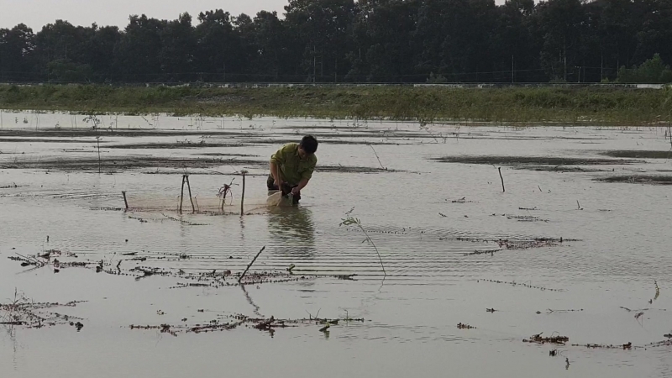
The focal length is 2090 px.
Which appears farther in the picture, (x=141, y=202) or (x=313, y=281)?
(x=141, y=202)

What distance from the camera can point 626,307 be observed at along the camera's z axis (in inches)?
582

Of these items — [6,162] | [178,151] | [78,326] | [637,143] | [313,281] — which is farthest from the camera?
[637,143]

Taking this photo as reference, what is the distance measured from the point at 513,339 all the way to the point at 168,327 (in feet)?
7.09

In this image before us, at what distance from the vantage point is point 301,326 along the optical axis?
13.4 m

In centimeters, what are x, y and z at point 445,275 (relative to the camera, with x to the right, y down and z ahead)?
(89, 70, 1684)

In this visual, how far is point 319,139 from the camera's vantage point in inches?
2244

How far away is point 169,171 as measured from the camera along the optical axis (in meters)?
34.9

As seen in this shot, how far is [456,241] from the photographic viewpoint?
20406 mm

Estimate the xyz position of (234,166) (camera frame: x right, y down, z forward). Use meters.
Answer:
(-1.81, -0.40, 37.25)

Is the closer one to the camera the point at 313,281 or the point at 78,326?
the point at 78,326

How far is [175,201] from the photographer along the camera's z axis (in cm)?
2545

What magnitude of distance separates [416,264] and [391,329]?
4.56m

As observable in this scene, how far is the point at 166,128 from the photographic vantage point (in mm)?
71750

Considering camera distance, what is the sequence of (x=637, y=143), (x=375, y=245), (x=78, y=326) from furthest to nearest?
(x=637, y=143), (x=375, y=245), (x=78, y=326)

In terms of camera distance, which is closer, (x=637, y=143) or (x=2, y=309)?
(x=2, y=309)

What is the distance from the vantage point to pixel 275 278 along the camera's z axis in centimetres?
1620

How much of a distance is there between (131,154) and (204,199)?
18.5 metres

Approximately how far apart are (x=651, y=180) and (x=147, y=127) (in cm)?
4092

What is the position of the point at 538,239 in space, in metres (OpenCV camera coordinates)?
(2.02, 0.51, 20.73)

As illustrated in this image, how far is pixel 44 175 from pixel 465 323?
1977 cm

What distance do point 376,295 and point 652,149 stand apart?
35.9 meters

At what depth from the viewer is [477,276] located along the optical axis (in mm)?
16797
